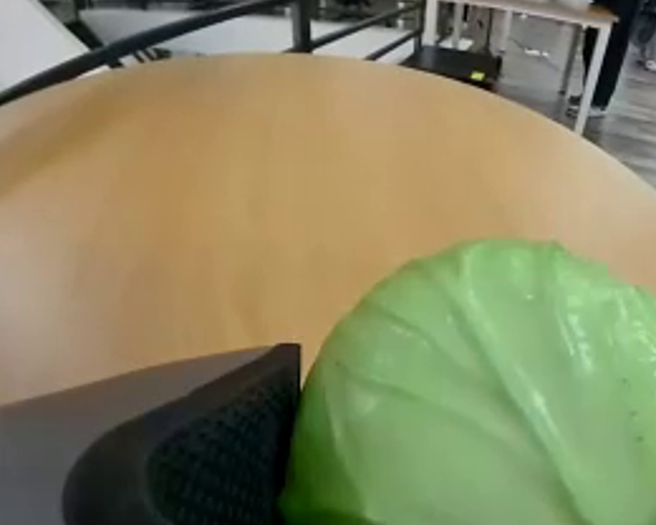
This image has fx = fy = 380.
- Which sits closer to the camera, pixel (649, 210) or pixel (253, 29), in this frame? Tell me briefly.
- Pixel (649, 210) is nearer the lens.
- What's the range from the camera to pixel (306, 162)? Tell me briefly.
- I'd say 14.6 inches.
- Estimate how far pixel (306, 162) lies from pixel (649, 210) in the physical scene. Tell me briefly.
- It's about 13.1 inches.
- Depth estimate for pixel (412, 218), please. Tell me briefly.
- Its depth is about 11.7 inches.
